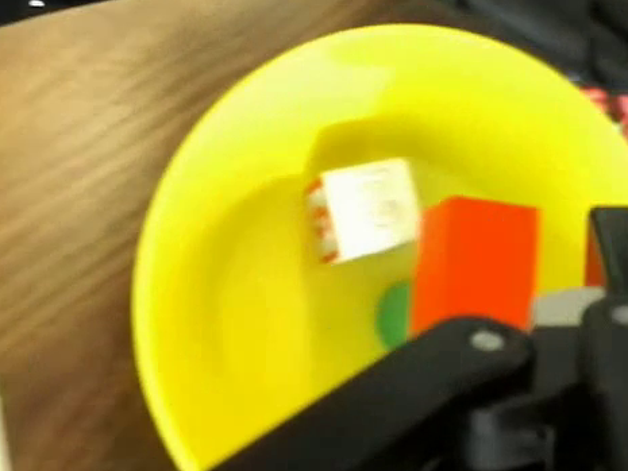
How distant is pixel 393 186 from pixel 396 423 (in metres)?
0.24

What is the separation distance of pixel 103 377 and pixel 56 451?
27 millimetres

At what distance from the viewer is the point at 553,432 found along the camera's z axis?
121 mm

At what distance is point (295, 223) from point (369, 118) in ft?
0.15

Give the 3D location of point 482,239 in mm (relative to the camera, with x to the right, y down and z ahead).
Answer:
(49, 1, 283)

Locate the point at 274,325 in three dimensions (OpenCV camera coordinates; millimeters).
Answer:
(-13, 32, 357)

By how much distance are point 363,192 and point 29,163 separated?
0.373 feet

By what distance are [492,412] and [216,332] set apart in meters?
0.24

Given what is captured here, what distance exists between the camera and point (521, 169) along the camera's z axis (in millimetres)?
357

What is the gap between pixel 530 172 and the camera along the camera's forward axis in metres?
0.35

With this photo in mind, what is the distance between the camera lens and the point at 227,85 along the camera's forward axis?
0.37m

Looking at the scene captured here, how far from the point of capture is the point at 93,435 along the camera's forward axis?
1.131 ft

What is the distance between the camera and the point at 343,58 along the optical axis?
321 mm

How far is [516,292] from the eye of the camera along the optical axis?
28.2cm

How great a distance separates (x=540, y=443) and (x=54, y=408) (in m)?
0.25

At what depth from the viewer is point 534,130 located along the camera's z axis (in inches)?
13.52

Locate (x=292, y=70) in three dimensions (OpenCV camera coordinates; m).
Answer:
(-0.006, -0.052, 0.313)

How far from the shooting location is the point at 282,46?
1.246ft
